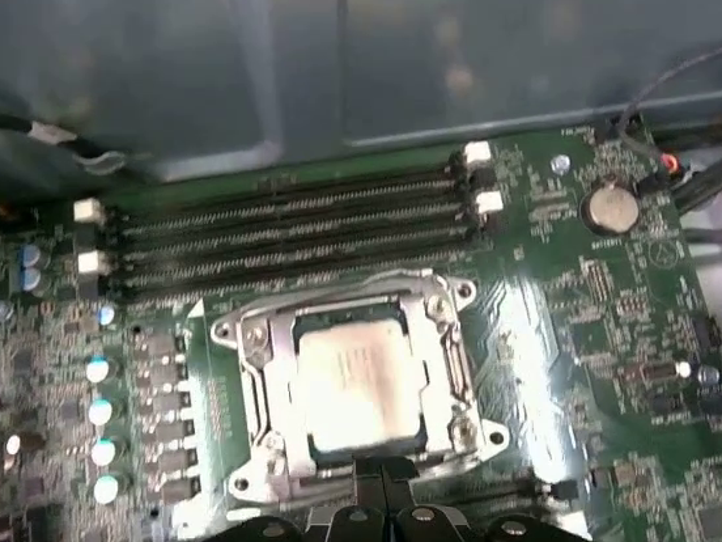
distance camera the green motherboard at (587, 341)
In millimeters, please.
202 mm
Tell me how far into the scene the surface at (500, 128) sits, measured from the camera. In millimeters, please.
217 mm
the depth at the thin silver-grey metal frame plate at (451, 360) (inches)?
7.5 in
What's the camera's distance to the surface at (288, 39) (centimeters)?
14.3 cm
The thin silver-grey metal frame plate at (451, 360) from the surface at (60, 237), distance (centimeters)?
15.9 cm
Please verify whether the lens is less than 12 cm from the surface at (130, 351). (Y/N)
N
